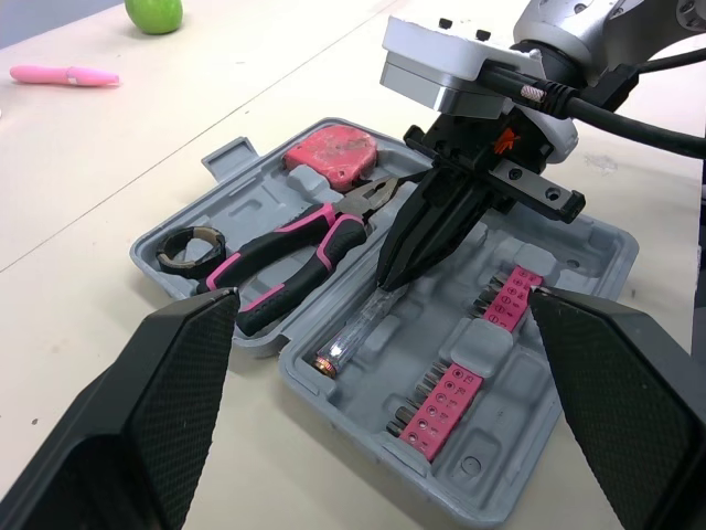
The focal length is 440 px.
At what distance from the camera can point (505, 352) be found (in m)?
0.213

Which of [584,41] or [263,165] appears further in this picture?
[263,165]

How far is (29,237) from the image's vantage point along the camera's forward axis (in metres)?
0.329

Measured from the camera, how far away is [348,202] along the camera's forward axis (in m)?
0.296

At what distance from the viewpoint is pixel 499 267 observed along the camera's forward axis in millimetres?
253

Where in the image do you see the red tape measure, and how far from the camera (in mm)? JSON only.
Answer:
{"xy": [330, 157], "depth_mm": 331}

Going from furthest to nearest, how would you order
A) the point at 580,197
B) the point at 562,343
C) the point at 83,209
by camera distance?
the point at 83,209, the point at 580,197, the point at 562,343

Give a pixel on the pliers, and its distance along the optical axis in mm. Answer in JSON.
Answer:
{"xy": [292, 247], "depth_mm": 274}

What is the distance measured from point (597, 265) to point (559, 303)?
194mm

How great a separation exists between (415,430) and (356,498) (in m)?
0.039

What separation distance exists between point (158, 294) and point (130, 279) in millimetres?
27

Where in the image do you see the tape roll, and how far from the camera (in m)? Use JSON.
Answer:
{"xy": [188, 245], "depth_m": 0.286}

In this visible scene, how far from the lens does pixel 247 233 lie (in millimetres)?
292

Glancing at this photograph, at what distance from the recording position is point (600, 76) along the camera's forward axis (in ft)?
0.661

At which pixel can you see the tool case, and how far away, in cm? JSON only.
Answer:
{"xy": [602, 254], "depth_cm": 25.9}

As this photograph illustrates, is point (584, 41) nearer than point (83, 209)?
Yes

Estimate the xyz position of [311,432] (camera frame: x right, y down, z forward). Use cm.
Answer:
(-1.9, 8.1, 21.1)

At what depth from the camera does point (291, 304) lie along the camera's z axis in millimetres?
243

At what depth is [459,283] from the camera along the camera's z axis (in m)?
0.248

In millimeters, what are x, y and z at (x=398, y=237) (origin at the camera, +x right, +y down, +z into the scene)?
(26, -15, 236)

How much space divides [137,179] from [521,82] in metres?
0.330
